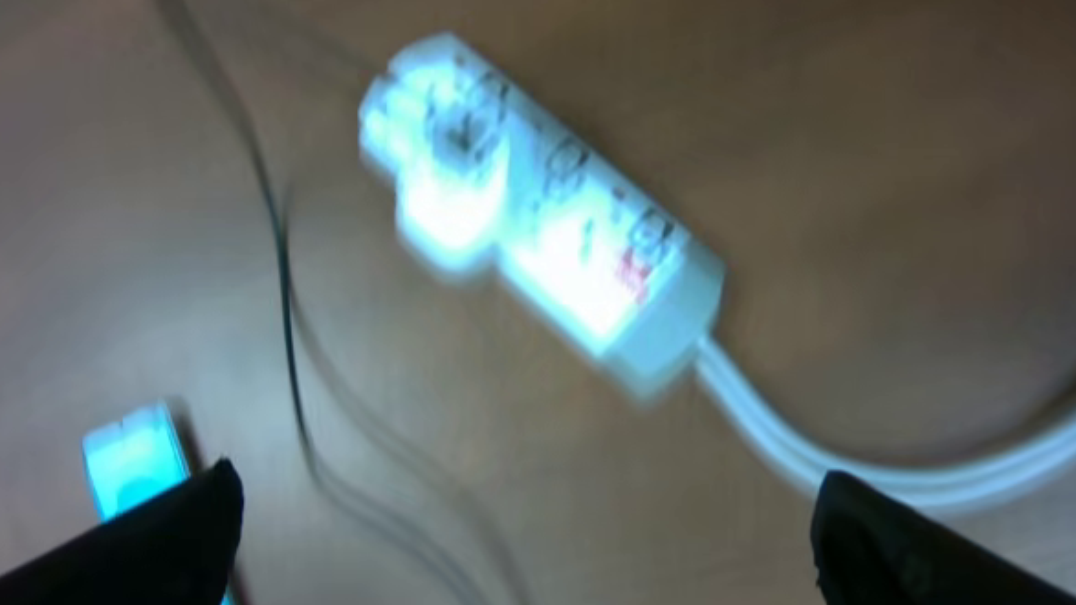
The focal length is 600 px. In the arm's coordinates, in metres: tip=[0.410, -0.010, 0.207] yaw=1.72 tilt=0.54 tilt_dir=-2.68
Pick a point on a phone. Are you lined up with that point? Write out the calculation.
Phone: pixel (136, 459)
Going straight down, the gripper lands at: (605, 385)
Gap right in the image ≈ -0.275 m
Gap up in the image ≈ -0.050 m
Image right, in the arm's axes = (cos(yaw), sin(yaw)) = (cos(1.72), sin(1.72)) = (-0.149, 0.989)
Image up, in the arm's axes = (-sin(yaw), cos(yaw)) = (-0.989, -0.149)
Move = gap right × image right + gap up × image up = -0.275 × (-0.149, 0.989) + (-0.050) × (-0.989, -0.149) = (0.090, -0.265) m
New position = tip + move = (0.410, -0.010) + (0.090, -0.265) = (0.500, -0.275) m
Length of the move = √(0.090² + (-0.265)²) = 0.280 m
Lined up (within 0.02 m)? 0.280 ≥ 0.02, so no
